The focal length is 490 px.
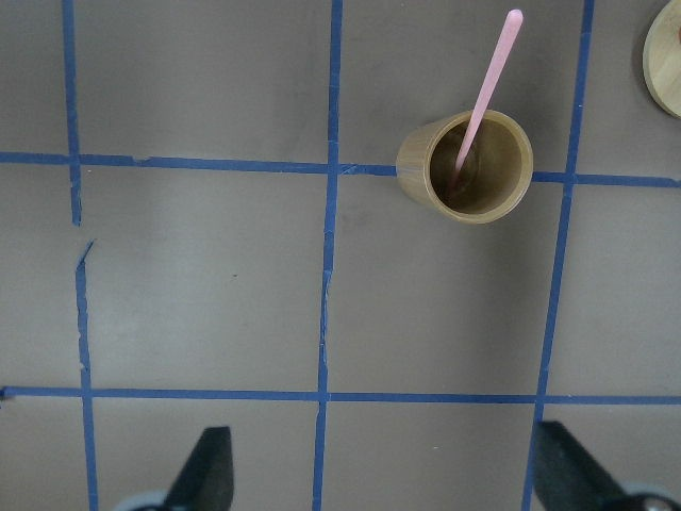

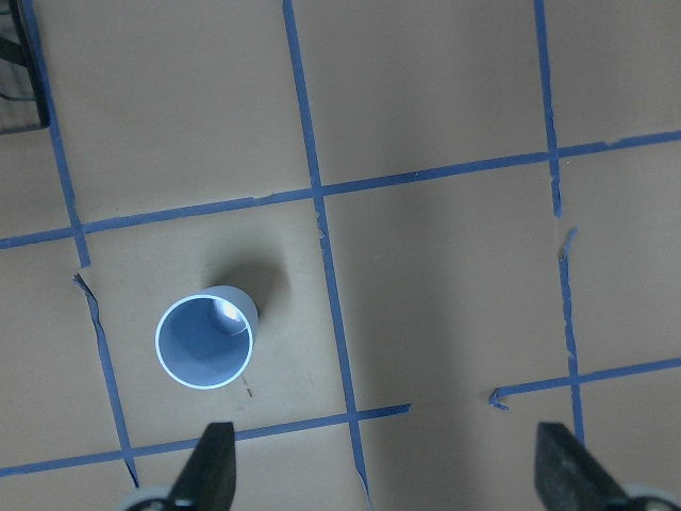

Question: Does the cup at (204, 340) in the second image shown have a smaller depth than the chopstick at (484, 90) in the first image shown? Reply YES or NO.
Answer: NO

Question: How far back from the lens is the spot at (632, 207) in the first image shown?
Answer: 50.3 centimetres

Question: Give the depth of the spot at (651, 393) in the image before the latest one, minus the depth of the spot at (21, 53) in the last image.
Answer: 9.8 centimetres

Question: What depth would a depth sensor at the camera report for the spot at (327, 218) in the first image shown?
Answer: 49.1 centimetres

